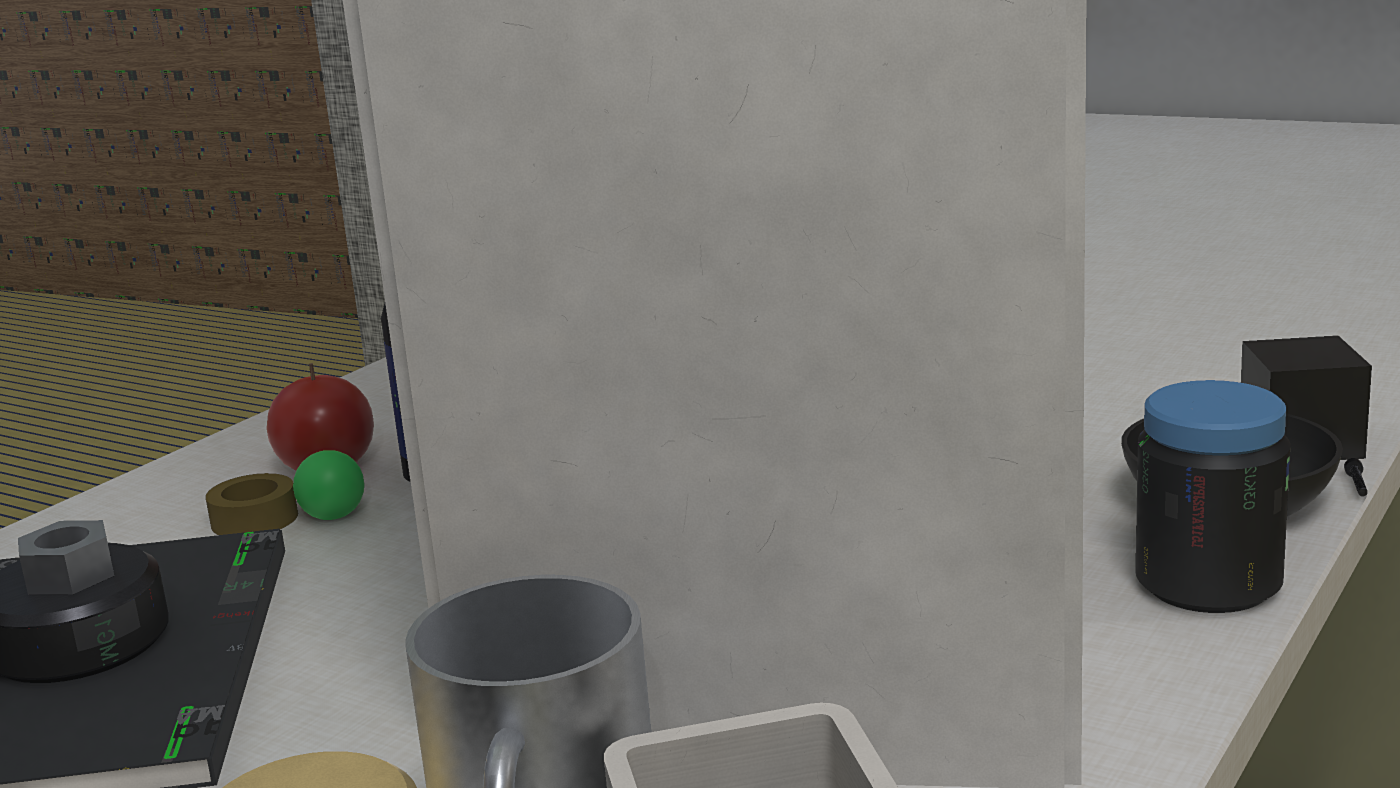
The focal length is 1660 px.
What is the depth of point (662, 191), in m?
0.59
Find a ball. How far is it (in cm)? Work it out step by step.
Location: (328, 485)
Edge pixels: (304, 510), (353, 460)
Apparent size = sqrt((353 - 304)**2 + (510 - 460)**2) = 70 px
Actual size ~ 3.9 cm
Depth = focal length * actual size / apparent size = 1660 * 3.9 / 70 = 92.5 cm
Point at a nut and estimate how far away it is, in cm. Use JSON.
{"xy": [65, 557], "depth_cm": 76.0}
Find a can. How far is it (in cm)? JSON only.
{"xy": [81, 621], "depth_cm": 75.2}
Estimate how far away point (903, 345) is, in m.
0.60
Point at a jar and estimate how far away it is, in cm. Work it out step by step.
Location: (1212, 495)
Edge pixels: (1205, 612), (1217, 380)
Apparent size = sqrt((1217 - 1205)**2 + (612 - 380)**2) = 232 px
Actual size ~ 10.9 cm
Depth = focal length * actual size / apparent size = 1660 * 10.9 / 232 = 78.0 cm
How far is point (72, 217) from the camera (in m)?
4.86
